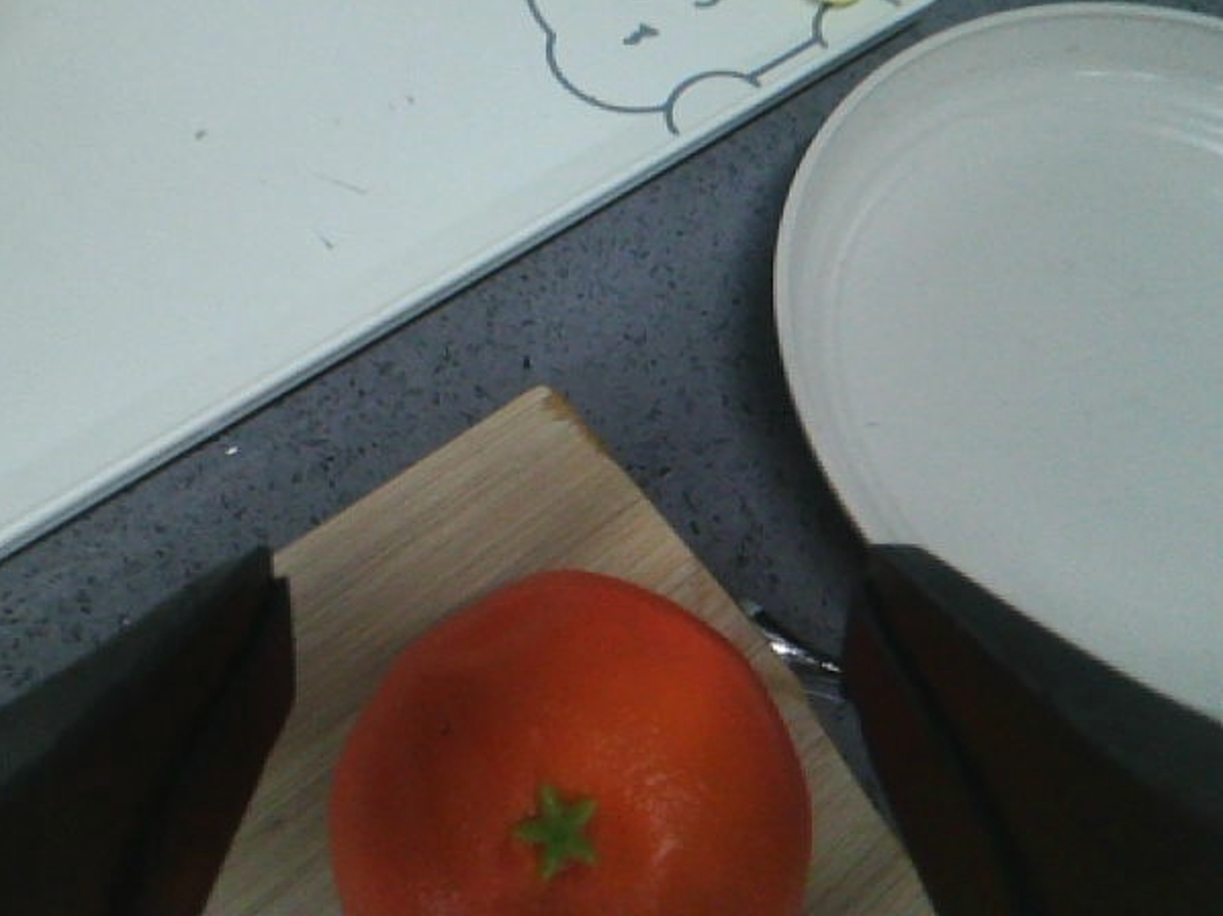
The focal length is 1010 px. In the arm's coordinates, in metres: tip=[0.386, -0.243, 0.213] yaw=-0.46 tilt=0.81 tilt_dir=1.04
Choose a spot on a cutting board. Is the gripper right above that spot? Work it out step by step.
Cutting board: at (524, 495)
Where the gripper would land: (553, 690)
Error right in the image ≈ -0.001 m
Error up in the image ≈ 0.044 m
Image right, in the arm's axes = (cos(yaw), sin(yaw)) = (cos(-0.46), sin(-0.46)) = (0.896, -0.444)
Image up, in the arm's axes = (-sin(yaw), cos(yaw)) = (0.444, 0.896)
Move = error right × image right + error up × image up = -0.001 × (0.896, -0.444) + 0.044 × (0.444, 0.896) = (0.019, 0.040) m
New position = tip + move = (0.386, -0.243) + (0.019, 0.040) = (0.405, -0.203) m
Distance to move = √(0.019² + 0.040²) = 0.044 m
Lined up (within 0.02 m)? 0.044 ≥ 0.02, so no
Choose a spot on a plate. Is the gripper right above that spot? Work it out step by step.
Plate: at (999, 293)
Where the gripper would land: (553, 690)
Error right in the image ≈ 0.111 m
Error up in the image ≈ 0.105 m
Image right, in the arm's axes = (cos(yaw), sin(yaw)) = (cos(-0.46), sin(-0.46)) = (0.896, -0.444)
Image up, in the arm's axes = (-sin(yaw), cos(yaw)) = (0.444, 0.896)
Move = error right × image right + error up × image up = 0.111 × (0.896, -0.444) + 0.105 × (0.444, 0.896) = (0.146, 0.045) m
New position = tip + move = (0.386, -0.243) + (0.146, 0.045) = (0.532, -0.198) m
Distance to move = √(0.146² + 0.045²) = 0.153 m
Lined up (within 0.02 m)? 0.153 ≥ 0.02, so no
